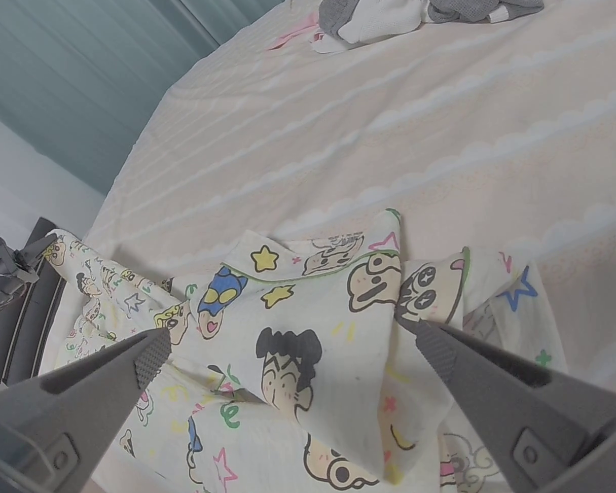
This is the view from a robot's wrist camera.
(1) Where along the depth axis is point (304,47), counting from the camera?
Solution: Around 40.5 cm.
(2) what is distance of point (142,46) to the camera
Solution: Around 101.3 cm.
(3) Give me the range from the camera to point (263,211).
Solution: Around 26.0 cm.
